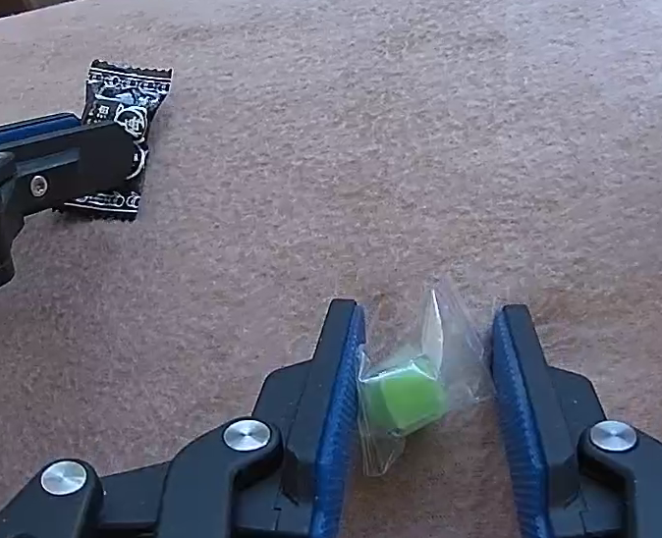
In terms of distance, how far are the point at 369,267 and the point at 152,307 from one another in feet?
0.182

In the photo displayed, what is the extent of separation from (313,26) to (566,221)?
105 millimetres

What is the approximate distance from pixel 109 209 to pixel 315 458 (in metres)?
0.111

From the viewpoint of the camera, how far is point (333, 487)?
0.265ft

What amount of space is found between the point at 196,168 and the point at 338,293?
0.059 metres

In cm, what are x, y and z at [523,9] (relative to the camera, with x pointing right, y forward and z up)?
(5.9, 16.9, 8.0)

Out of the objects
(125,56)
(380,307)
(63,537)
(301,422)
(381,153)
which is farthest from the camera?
(125,56)

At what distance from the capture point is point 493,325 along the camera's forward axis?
120mm

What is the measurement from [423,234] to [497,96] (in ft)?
0.154

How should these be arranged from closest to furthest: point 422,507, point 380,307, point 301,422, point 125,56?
point 301,422
point 422,507
point 380,307
point 125,56

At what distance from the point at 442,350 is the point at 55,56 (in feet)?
0.613

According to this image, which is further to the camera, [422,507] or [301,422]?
[422,507]

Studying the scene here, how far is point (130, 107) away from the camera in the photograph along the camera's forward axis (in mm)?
174

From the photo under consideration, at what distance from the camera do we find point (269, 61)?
0.598 feet

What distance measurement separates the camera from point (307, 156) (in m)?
0.160

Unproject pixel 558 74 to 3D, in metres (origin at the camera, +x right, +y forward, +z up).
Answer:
(0.063, 0.154, 0.054)

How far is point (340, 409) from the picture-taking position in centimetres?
9.2

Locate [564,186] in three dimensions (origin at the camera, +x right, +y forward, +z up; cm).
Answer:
(5.6, 13.7, 1.9)

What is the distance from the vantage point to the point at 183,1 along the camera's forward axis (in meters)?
0.211

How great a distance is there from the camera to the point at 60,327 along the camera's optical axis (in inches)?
5.94

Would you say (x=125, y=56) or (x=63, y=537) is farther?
(x=125, y=56)

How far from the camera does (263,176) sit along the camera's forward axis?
16.0 cm

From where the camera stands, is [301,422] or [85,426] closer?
[301,422]
